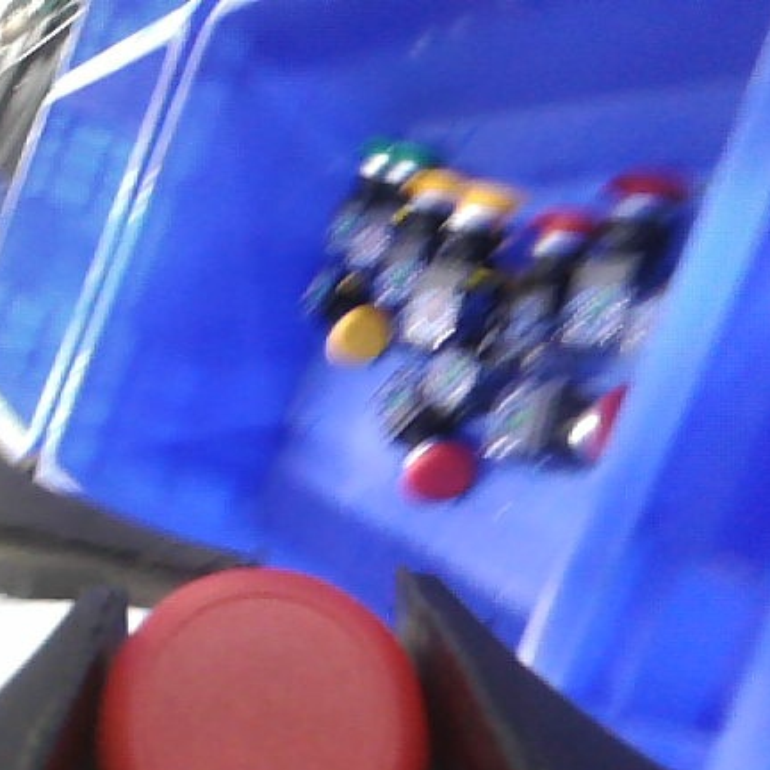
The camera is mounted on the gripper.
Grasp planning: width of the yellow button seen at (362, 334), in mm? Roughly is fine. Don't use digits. Forty-three millimetres
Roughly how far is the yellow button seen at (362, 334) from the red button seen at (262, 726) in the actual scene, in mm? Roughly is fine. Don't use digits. Four hundred seventy-three millimetres
